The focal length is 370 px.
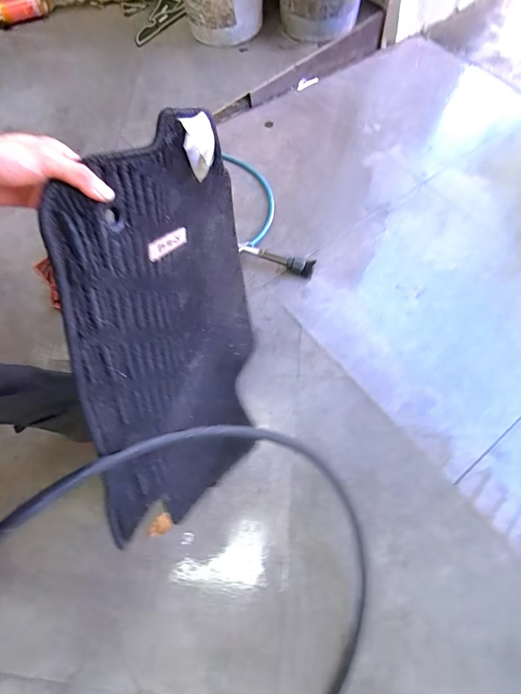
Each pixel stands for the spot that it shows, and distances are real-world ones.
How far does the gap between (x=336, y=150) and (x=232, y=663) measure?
1312 millimetres

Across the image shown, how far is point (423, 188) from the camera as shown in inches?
43.23

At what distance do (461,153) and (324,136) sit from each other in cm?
42.3

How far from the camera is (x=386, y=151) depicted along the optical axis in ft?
3.793

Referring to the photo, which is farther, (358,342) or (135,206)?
(358,342)

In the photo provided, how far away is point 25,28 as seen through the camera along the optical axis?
57.70 inches

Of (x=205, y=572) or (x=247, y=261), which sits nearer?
(x=205, y=572)

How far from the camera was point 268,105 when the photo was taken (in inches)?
49.18

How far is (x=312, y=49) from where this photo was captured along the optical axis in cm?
130.5

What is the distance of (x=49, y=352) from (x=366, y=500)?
835 millimetres

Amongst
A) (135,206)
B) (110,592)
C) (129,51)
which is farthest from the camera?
(129,51)

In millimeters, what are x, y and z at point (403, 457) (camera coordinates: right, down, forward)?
(296, 229, 775)

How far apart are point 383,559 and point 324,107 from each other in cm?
130.9

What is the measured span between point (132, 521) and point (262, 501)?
312mm

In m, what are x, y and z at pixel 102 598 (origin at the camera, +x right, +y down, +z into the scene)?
(-0.307, 0.490, 0.728)

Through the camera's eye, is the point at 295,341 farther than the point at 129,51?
No

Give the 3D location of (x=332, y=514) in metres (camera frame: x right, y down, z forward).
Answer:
(0.140, 0.326, 0.731)

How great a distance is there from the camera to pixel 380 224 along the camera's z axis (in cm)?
104.4

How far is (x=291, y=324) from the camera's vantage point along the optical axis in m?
0.901

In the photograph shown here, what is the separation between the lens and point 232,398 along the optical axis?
809 mm

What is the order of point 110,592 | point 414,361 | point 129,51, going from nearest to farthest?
1. point 110,592
2. point 414,361
3. point 129,51

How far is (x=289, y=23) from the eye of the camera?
1.282m

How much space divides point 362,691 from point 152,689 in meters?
0.368
